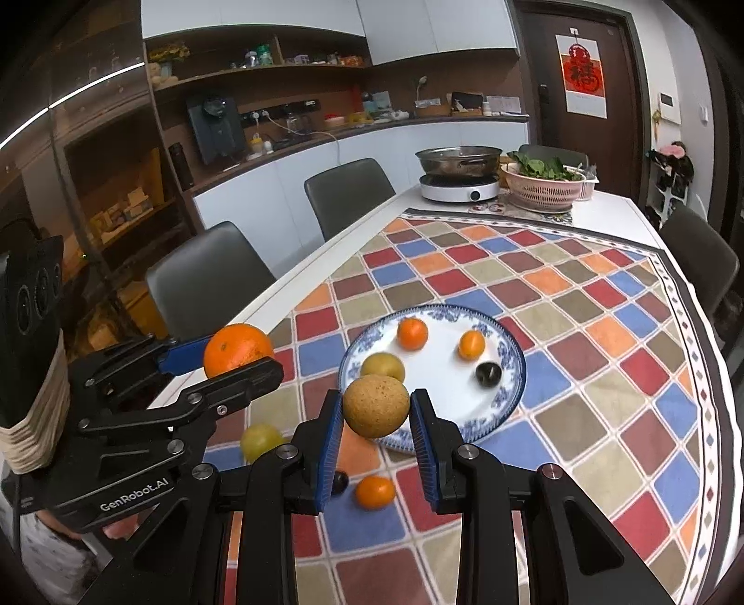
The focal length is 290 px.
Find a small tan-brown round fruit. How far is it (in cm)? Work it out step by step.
Location: (375, 402)
Edges: (376, 374), (376, 438)
Span in the image = 438 - 374 = 64 px
Physical span ~ 2.6 cm
Distance = focal length * physical span / span in the image = 290 * 2.6 / 64 = 11.8 cm
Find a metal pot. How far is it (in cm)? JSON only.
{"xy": [458, 162], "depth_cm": 65.4}
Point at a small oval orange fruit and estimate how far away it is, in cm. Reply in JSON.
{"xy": [236, 345], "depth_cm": 13.3}
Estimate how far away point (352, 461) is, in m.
0.26
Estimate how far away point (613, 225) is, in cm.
54.2
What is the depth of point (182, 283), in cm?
72.8
